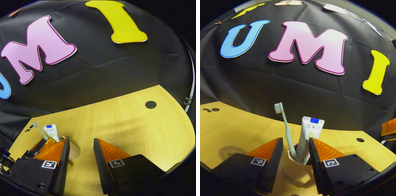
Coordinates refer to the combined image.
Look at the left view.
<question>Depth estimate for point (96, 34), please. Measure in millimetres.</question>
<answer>roughly 253 mm</answer>
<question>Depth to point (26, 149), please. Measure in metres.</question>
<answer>roughly 0.329 m</answer>
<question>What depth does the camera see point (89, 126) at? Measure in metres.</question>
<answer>roughly 0.386 m</answer>
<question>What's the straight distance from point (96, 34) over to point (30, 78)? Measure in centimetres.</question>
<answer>roughly 40.1 cm</answer>
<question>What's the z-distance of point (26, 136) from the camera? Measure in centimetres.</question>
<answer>roughly 45.6 cm</answer>
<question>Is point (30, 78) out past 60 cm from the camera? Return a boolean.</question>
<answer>false</answer>
